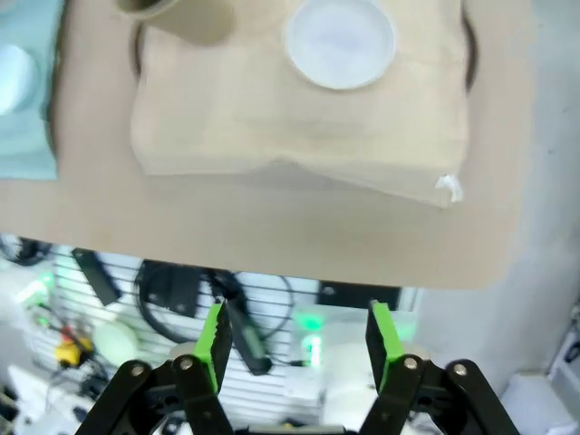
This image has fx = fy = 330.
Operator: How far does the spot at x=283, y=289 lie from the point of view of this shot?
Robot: 23.6 inches, roughly.
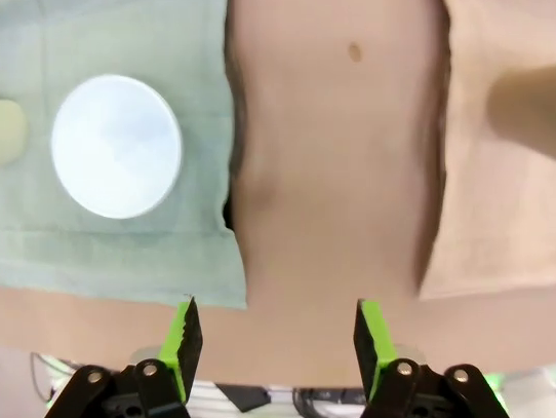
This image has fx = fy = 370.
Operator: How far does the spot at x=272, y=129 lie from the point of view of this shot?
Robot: 12.4 inches, roughly.
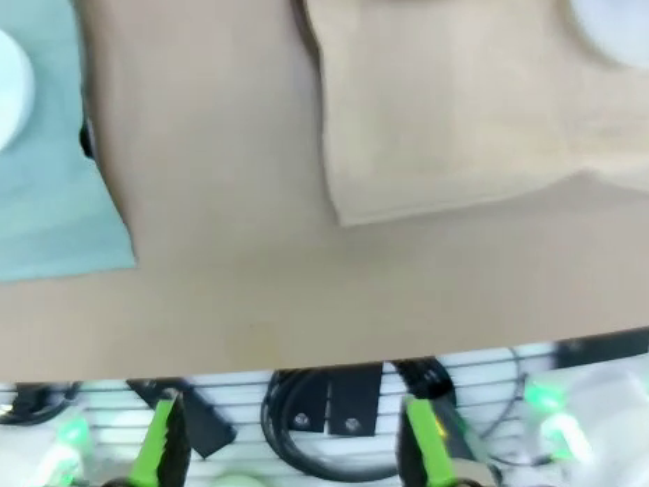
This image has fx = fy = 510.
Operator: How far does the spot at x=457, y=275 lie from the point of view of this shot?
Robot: 16.1 inches, roughly.
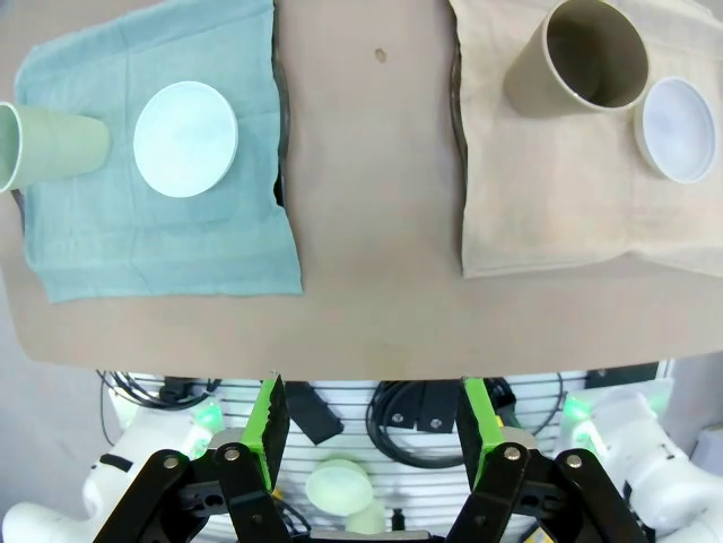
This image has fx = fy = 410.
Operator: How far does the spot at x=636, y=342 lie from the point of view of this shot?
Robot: 17.2 inches, roughly.
